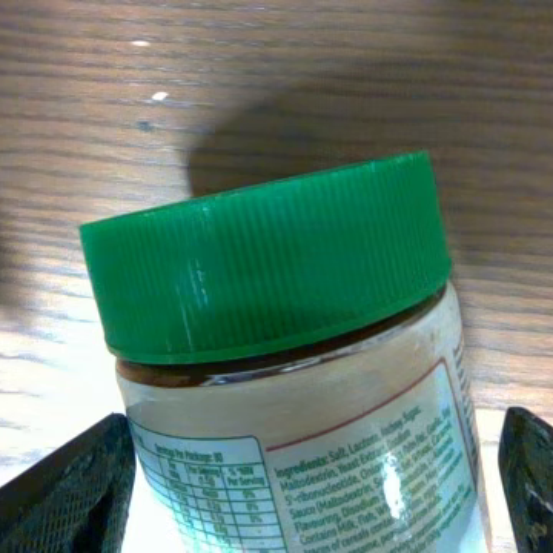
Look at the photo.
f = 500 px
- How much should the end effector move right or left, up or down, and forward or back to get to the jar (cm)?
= left 0.4 / up 4.1 / back 1.3
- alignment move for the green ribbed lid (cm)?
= left 0.9 / up 4.3
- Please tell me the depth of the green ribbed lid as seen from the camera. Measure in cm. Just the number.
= 6.7
